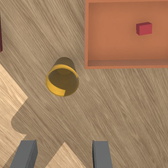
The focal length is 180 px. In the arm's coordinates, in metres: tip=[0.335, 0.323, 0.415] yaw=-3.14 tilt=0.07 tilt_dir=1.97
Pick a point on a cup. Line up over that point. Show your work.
Cup: at (62, 78)
Spot straight below the gripper: (73, 24)
Offset right in the picture ≈ -0.030 m
Offset up in the picture ≈ -0.130 m
Picture right, in the arm's axes = (cos(yaw), sin(yaw)) = (cos(-3.14), sin(-3.14)) = (-1.000, -0.002)
Picture up, in the arm's axes = (-sin(yaw), cos(yaw)) = (0.002, -1.000)
Move = offset right × picture right + offset up × picture up = -0.030 × (-1.000, -0.002) + (-0.130) × (0.002, -1.000) = (0.030, 0.130) m
Target = tip + move = (0.335, 0.323) + (0.030, 0.130) = (0.365, 0.453) m
Length of the move = √(0.030² + 0.130²) = 0.133 m
Lined up before the move (within 0.02 m)? 0.133 ≥ 0.02, so no
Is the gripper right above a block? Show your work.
Block: at (144, 28)
Spot straight below the gripper: (73, 24)
Offset right in the picture ≈ 0.157 m
Offset up in the picture ≈ -0.007 m
Picture right, in the arm's axes = (cos(yaw), sin(yaw)) = (cos(-3.14), sin(-3.14)) = (-1.000, -0.002)
Picture up, in the arm's axes = (-sin(yaw), cos(yaw)) = (0.002, -1.000)
Move = offset right × picture right + offset up × picture up = 0.157 × (-1.000, -0.002) + (-0.007) × (0.002, -1.000) = (-0.157, 0.007) m
Target = tip + move = (0.335, 0.323) + (-0.157, 0.007) = (0.178, 0.330) m
Length of the move = √((-0.157)² + 0.007²) = 0.157 m
Lined up (within 0.02 m)? 0.157 ≥ 0.02, so no
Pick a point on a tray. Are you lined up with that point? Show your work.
Tray: at (133, 49)
Spot straight below the gripper: (73, 24)
Offset right in the picture ≈ 0.149 m
Offset up in the picture ≈ -0.061 m
Picture right, in the arm's axes = (cos(yaw), sin(yaw)) = (cos(-3.14), sin(-3.14)) = (-1.000, -0.002)
Picture up, in the arm's axes = (-sin(yaw), cos(yaw)) = (0.002, -1.000)
Move = offset right × picture right + offset up × picture up = 0.149 × (-1.000, -0.002) + (-0.061) × (0.002, -1.000) = (-0.149, 0.061) m
Target = tip + move = (0.335, 0.323) + (-0.149, 0.061) = (0.186, 0.384) m
Length of the move = √((-0.149)² + 0.061²) = 0.161 m
Lined up (within 0.02 m)? 0.161 ≥ 0.02, so no
